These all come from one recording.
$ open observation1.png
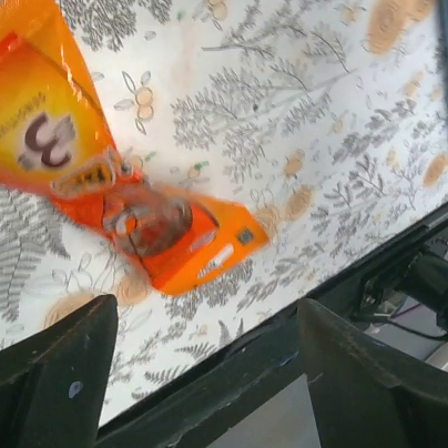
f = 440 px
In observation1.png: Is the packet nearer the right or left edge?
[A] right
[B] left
B
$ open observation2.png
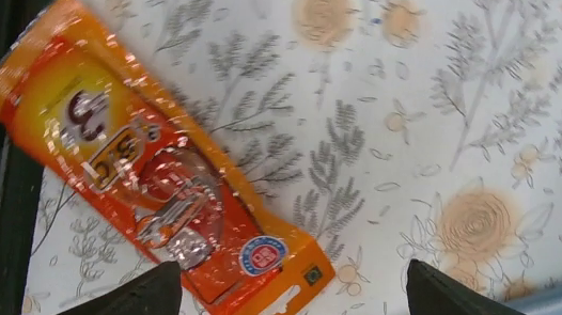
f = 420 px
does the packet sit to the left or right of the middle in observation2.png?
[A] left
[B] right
A
